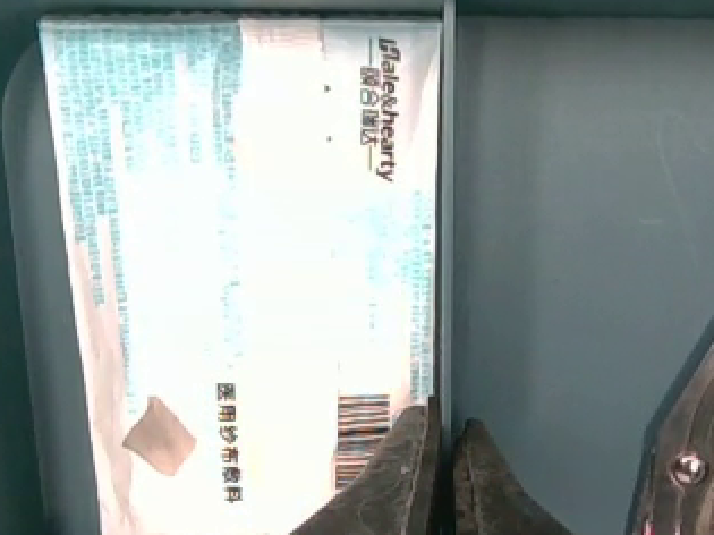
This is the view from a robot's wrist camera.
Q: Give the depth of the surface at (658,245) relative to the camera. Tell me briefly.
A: It's roughly 147 mm from the lens.
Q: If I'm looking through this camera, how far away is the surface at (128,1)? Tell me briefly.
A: It's 131 mm away.
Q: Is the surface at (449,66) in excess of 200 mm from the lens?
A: Nope.
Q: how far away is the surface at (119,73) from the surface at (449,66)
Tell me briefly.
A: The distance is about 49 mm.
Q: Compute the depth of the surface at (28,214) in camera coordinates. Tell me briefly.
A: Approximately 154 mm.
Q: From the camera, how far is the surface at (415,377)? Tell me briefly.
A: Roughly 144 mm.
